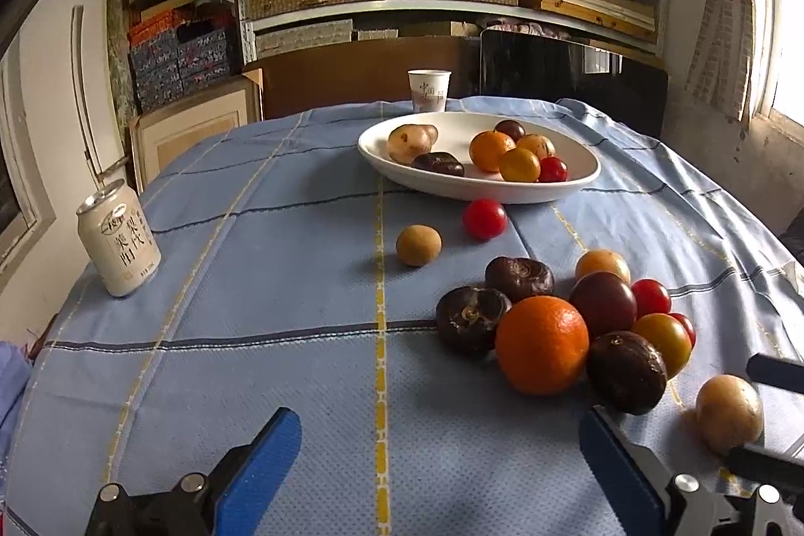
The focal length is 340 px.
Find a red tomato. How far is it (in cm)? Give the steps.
Position in the image: (486, 220)
Edges: (466, 228), (504, 209)
Size in pixels = sqrt((504 - 466)**2 + (228 - 209)**2) = 42 px
Physical size ~ 3.1 cm
Distance = focal length * physical size / size in pixels = 340 * 3.1 / 42 = 25.1 cm
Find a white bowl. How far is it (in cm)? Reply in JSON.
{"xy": [458, 127], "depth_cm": 41.1}
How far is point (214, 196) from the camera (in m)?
0.317
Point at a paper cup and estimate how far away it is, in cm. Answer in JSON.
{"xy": [427, 84], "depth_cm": 46.6}
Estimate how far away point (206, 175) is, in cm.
36.6
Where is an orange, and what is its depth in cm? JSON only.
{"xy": [541, 347], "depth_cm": 13.6}
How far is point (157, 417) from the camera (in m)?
0.136
